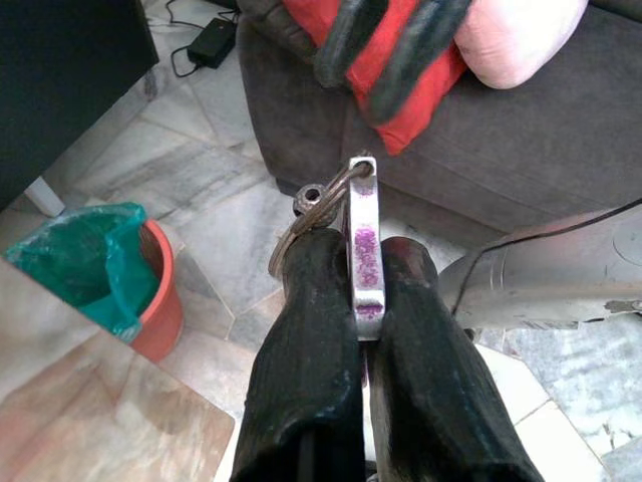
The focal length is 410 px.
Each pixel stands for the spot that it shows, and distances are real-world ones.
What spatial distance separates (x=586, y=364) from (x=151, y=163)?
120.3cm

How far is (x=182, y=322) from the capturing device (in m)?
0.879

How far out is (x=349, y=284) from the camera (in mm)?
77

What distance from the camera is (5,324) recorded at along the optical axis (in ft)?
0.528

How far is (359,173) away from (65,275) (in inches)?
32.70

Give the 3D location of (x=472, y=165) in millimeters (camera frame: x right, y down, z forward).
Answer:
(261, -129, 707)

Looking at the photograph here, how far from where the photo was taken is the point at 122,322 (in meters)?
0.633

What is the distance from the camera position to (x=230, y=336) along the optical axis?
899mm

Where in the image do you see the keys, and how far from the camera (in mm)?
[361, 247], 75 mm

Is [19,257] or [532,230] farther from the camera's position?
[19,257]

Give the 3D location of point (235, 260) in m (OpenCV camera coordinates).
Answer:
(-0.217, 0.053, 0.994)

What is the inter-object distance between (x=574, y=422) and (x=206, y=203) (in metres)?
0.994

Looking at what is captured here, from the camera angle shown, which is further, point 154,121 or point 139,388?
point 154,121

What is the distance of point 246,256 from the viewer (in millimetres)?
1001

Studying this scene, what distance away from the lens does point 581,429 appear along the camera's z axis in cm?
84.4

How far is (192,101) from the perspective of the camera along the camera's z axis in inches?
49.14

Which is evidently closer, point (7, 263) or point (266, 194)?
point (7, 263)

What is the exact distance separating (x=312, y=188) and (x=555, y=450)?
971 mm
